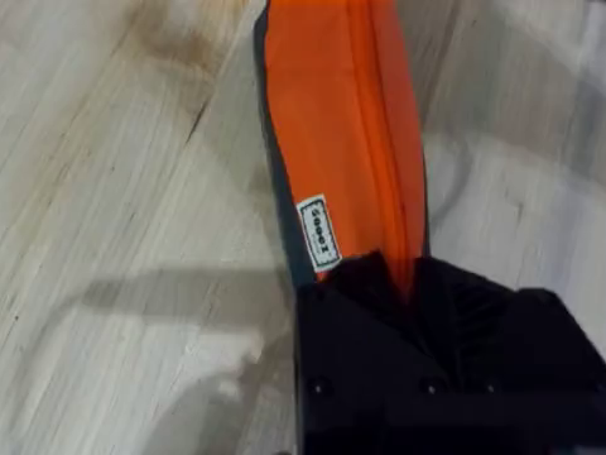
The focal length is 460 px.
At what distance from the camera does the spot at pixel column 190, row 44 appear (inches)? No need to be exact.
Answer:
Estimated at 12in.
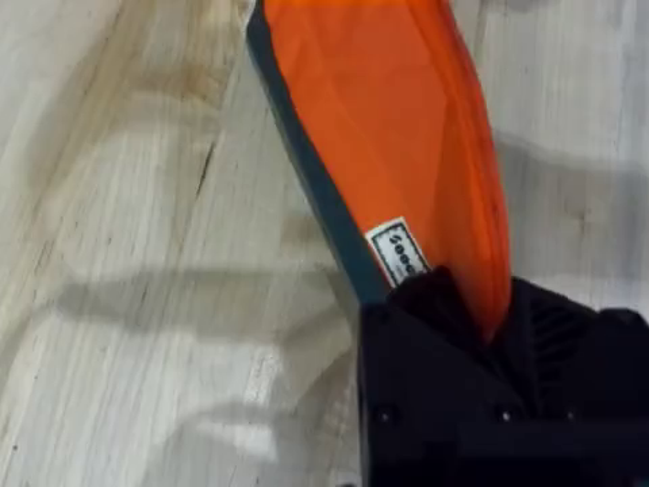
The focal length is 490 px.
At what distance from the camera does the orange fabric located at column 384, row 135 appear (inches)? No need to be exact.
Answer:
Estimated at 7in.
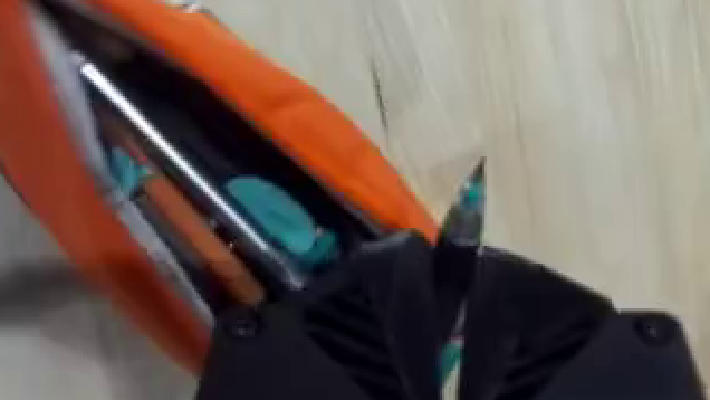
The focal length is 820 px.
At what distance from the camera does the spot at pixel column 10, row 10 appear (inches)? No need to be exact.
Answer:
Estimated at 9in.
